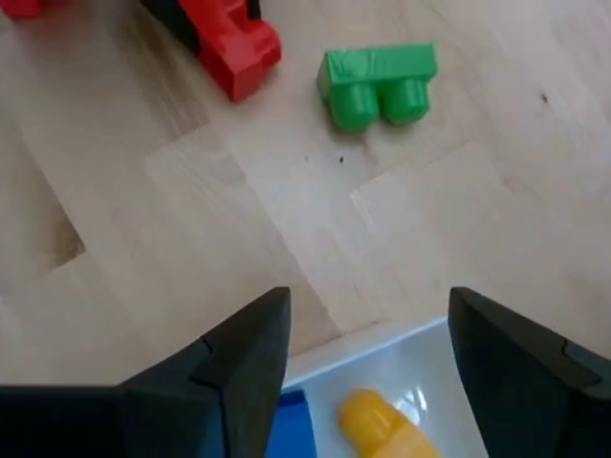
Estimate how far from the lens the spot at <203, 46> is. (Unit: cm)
23.1 centimeters.
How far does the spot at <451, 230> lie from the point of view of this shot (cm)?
24.8 centimeters.
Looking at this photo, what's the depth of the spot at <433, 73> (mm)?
229 millimeters.
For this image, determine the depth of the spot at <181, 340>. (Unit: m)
0.228 meters.
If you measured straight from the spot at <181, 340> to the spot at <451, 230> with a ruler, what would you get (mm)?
169 millimeters.
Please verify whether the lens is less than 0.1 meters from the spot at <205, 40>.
No.
